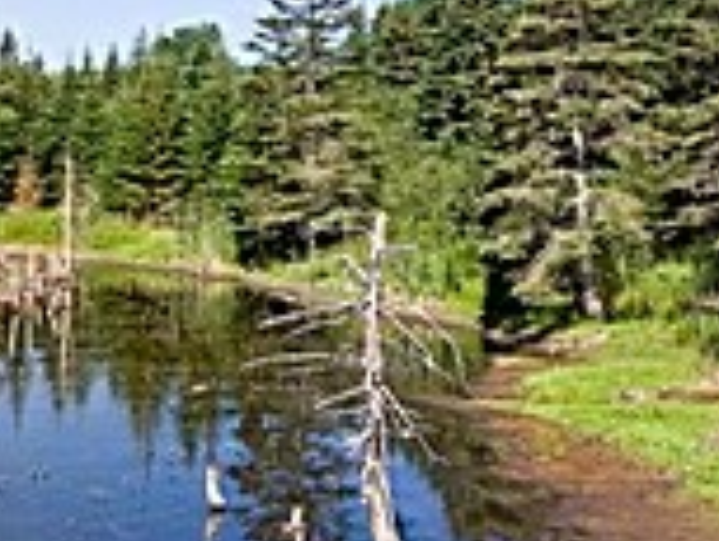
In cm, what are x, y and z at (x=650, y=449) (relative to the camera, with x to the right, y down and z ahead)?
(384, 237, 2761)

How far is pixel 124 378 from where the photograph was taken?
3864 cm

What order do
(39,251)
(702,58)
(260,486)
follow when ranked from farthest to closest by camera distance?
(39,251) → (702,58) → (260,486)

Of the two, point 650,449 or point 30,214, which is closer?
point 650,449

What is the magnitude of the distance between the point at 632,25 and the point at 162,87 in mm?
31506

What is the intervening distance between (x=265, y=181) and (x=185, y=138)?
8.22 meters

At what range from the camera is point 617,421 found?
30141mm

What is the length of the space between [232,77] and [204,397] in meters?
41.9

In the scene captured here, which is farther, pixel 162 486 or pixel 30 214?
pixel 30 214

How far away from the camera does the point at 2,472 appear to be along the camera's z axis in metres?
28.1

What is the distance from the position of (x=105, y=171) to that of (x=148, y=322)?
1084 inches

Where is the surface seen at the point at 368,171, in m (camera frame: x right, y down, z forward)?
(0.20, -2.74, 56.36)

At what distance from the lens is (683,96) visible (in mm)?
49490

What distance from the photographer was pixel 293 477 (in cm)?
2768

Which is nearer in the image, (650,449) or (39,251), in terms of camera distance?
(650,449)

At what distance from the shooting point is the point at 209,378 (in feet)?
127

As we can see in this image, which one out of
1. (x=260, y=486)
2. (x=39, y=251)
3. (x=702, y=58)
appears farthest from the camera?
(x=39, y=251)

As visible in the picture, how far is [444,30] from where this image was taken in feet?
243

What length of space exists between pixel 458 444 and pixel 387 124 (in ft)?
110

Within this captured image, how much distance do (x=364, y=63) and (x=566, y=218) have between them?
30.4 metres

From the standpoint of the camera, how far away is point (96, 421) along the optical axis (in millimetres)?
33271

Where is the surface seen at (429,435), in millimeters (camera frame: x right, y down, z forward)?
(1006, 2432, 30469)

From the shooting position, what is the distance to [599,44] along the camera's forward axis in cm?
3960
